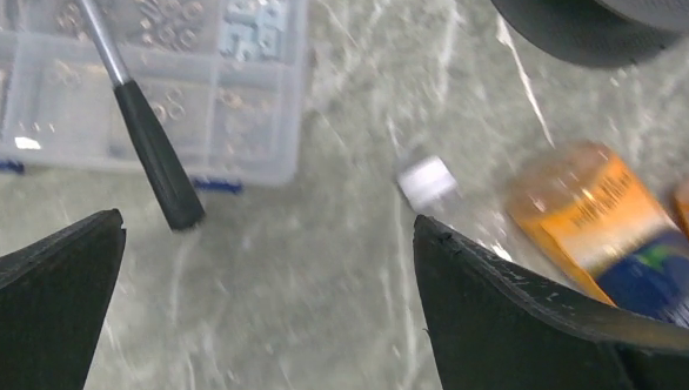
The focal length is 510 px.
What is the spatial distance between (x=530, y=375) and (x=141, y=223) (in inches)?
9.96

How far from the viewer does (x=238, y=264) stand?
0.990 ft

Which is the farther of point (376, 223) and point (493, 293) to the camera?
point (376, 223)

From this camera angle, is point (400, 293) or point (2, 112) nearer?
point (2, 112)

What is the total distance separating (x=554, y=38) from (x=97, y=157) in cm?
31.5

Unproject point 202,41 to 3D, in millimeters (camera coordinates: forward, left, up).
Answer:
(273, 79, 86)

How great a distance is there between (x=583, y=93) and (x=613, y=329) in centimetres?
34.3

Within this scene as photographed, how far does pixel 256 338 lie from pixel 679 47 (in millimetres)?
382

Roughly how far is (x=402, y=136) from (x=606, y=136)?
0.155 metres

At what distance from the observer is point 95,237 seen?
0.405 ft

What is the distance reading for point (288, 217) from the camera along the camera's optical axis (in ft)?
1.028

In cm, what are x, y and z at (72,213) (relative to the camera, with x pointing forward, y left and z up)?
(27.9, 15.8, -1.1)

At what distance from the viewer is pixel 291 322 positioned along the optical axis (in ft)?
1.006

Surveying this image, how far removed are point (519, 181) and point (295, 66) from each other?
0.549ft

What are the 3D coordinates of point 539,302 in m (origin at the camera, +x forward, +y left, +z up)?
(0.093, -0.033, -0.018)

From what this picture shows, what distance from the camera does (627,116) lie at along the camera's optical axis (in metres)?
0.390

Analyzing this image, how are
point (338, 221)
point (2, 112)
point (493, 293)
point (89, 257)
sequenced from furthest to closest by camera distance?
point (338, 221), point (2, 112), point (89, 257), point (493, 293)

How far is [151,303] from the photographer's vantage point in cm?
28.6

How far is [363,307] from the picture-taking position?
320mm

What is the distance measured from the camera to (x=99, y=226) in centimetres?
12.6

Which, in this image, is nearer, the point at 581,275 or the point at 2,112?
the point at 2,112

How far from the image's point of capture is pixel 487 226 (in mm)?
349

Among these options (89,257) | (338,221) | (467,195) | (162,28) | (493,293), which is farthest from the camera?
(467,195)
